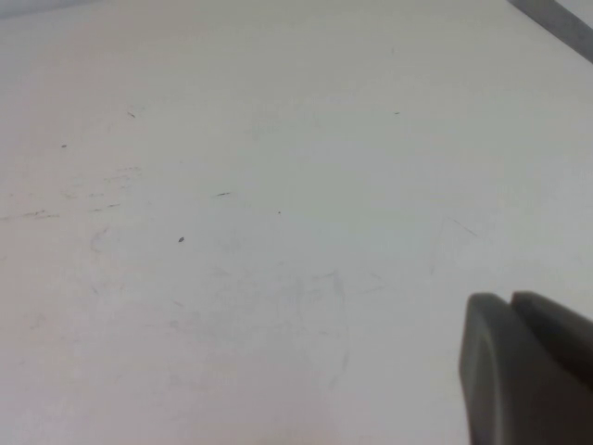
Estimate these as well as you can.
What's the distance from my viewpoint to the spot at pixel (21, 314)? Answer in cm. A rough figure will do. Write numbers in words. Thirty-three centimetres
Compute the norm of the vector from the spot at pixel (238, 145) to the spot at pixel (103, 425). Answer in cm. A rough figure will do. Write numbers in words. Twenty-two centimetres
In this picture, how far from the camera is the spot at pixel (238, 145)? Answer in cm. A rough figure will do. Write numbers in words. Forty-two centimetres
